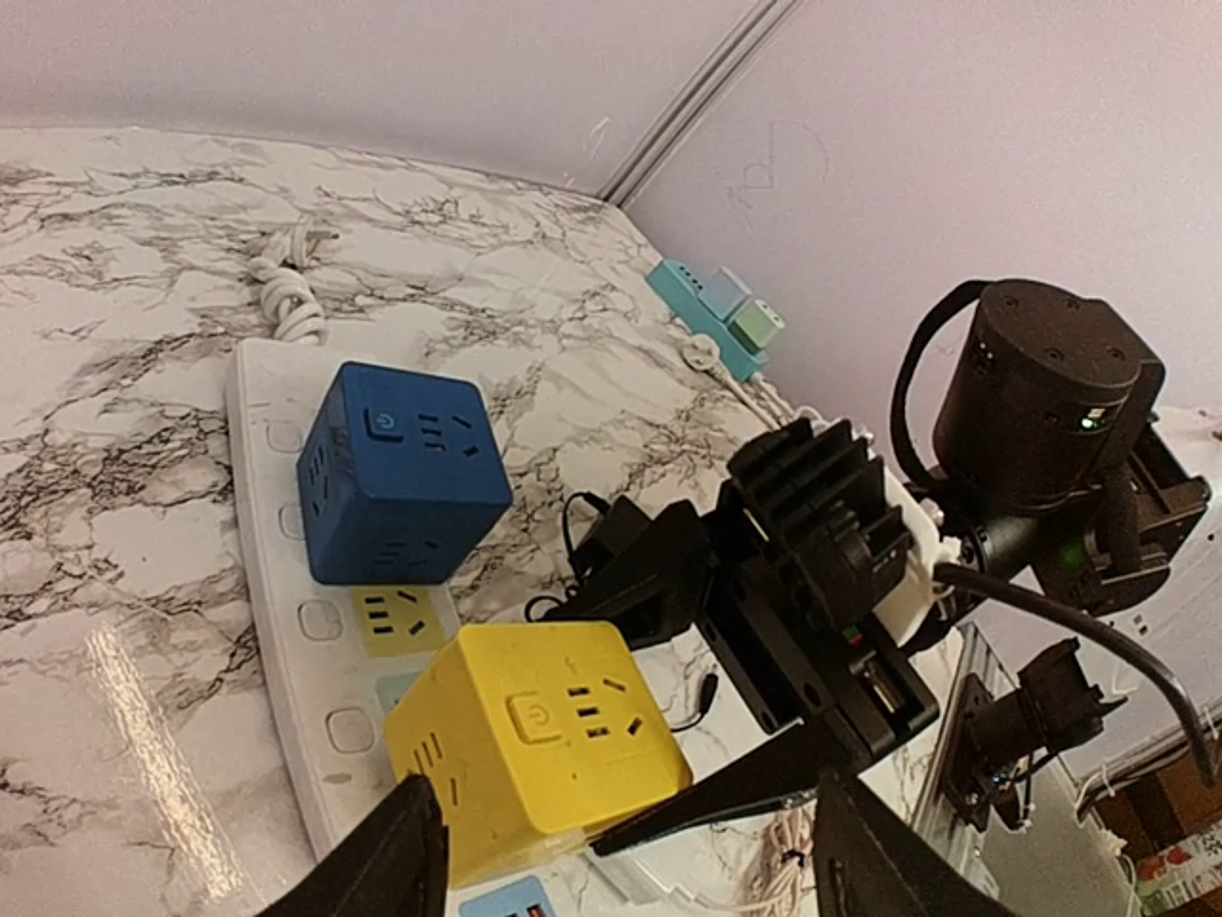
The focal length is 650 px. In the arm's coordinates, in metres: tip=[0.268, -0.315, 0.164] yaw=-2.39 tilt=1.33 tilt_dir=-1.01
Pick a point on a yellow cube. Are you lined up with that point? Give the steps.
Yellow cube: at (537, 730)
Going straight down, the gripper lands at: (356, 897)
Gap right in the image ≈ 0.008 m
Gap up in the image ≈ 0.034 m
Image right, in the arm's axes = (cos(yaw), sin(yaw)) = (cos(-2.39), sin(-2.39)) = (-0.731, -0.683)
Image up, in the arm's axes = (-sin(yaw), cos(yaw)) = (0.683, -0.731)
Move = gap right · image right + gap up · image up = 0.008 · (-0.731, -0.683) + 0.034 · (0.683, -0.731) = (0.017, -0.030) m
New position = tip + move = (0.268, -0.315) + (0.017, -0.030) = (0.285, -0.345) m
Distance to move = √(0.017² + (-0.030)²) = 0.034 m
Lined up (within 0.02 m)? 0.034 ≥ 0.02, so no
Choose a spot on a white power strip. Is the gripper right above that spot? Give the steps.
White power strip: at (340, 654)
Going straight down, the gripper lands at: (356, 897)
Gap right in the image ≈ -0.030 m
Gap up in the image ≈ 0.078 m
Image right, in the arm's axes = (cos(yaw), sin(yaw)) = (cos(-2.39), sin(-2.39)) = (-0.731, -0.683)
Image up, in the arm's axes = (-sin(yaw), cos(yaw)) = (0.683, -0.731)
Move = gap right · image right + gap up · image up = -0.030 · (-0.731, -0.683) + 0.078 · (0.683, -0.731) = (0.075, -0.037) m
New position = tip + move = (0.268, -0.315) + (0.075, -0.037) = (0.343, -0.352) m
Distance to move = √(0.075² + (-0.037)²) = 0.084 m
Lined up (within 0.02 m)? 0.084 ≥ 0.02, so no
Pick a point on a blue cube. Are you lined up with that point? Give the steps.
Blue cube: at (401, 472)
Going straight down, the gripper lands at: (356, 897)
Gap right in the image ≈ -0.039 m, ignoring height (the point only appears right of the landing spot because of the viewpoint)
Gap up in the image ≈ 0.115 m
Image right, in the arm's axes = (cos(yaw), sin(yaw)) = (cos(-2.39), sin(-2.39)) = (-0.731, -0.683)
Image up, in the arm's axes = (-sin(yaw), cos(yaw)) = (0.683, -0.731)
Move = gap right · image right + gap up · image up = -0.039 · (-0.731, -0.683) + 0.115 · (0.683, -0.731) = (0.107, -0.057) m
New position = tip + move = (0.268, -0.315) + (0.107, -0.057) = (0.375, -0.372) m
Distance to move = √(0.107² + (-0.057)²) = 0.121 m
Lined up (within 0.02 m)? 0.121 ≥ 0.02, so no
